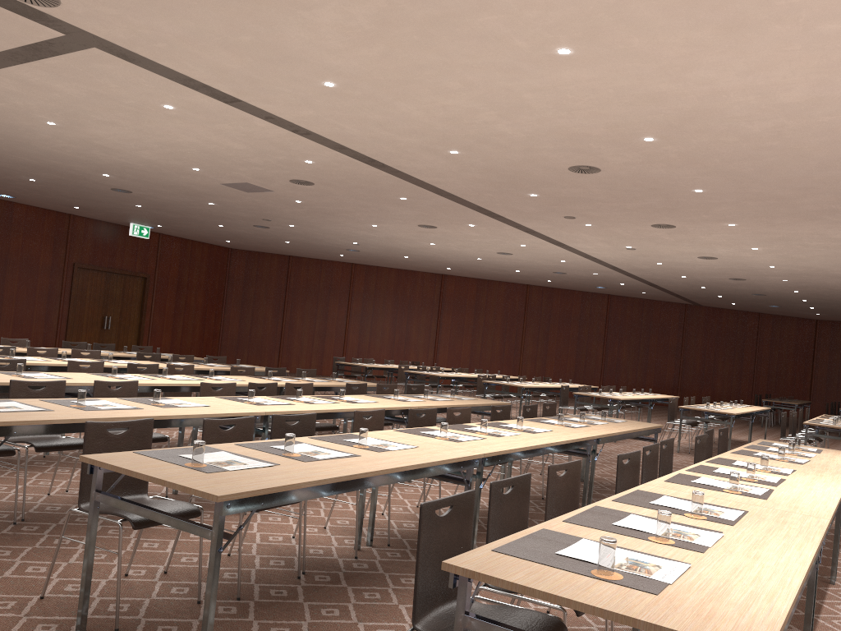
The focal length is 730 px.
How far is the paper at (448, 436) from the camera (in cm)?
554.5
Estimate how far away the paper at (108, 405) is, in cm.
529.8
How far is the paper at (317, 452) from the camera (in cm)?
418.9
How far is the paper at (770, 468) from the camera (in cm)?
554.5
